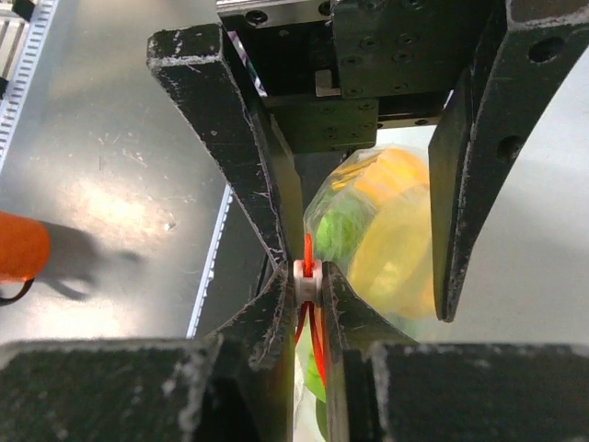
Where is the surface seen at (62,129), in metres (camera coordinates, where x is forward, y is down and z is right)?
(0.542, -0.123, -0.311)

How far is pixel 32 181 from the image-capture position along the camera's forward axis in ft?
1.768

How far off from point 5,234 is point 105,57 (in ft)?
0.866

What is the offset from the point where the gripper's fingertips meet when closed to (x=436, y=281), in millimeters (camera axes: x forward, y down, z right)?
(15, 8, 54)

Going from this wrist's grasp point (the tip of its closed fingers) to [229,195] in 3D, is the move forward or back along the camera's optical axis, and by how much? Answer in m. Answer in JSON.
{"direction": "forward", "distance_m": 0.315}

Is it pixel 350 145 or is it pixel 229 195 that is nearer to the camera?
pixel 350 145

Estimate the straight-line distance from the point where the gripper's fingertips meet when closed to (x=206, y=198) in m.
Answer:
0.342

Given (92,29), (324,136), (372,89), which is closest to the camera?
(372,89)

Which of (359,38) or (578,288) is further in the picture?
(578,288)

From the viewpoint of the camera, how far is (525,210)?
384mm

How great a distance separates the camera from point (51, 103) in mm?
554

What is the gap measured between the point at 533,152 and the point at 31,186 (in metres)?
0.611

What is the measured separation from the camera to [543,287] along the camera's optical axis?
0.368 metres

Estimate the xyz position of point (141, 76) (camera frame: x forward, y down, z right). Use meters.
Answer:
(0.524, -0.188, -0.200)

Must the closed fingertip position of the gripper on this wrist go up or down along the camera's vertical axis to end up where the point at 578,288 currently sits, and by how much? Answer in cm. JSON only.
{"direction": "down", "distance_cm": 4.6}

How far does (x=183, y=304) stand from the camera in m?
0.454

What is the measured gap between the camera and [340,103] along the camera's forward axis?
0.143 metres

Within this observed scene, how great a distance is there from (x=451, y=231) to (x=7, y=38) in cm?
71.7

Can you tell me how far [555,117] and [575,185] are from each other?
2.90 inches

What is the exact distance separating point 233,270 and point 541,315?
316mm

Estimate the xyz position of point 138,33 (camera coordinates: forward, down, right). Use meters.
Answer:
(0.539, -0.252, -0.209)

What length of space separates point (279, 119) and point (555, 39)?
95 millimetres

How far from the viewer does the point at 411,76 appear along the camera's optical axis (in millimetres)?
126

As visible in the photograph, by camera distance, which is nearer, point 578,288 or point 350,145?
point 350,145

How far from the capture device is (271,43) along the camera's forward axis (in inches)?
4.99

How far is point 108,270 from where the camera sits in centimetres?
48.7

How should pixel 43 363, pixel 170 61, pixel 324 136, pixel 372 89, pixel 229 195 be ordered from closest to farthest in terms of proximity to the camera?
pixel 43 363, pixel 170 61, pixel 372 89, pixel 324 136, pixel 229 195
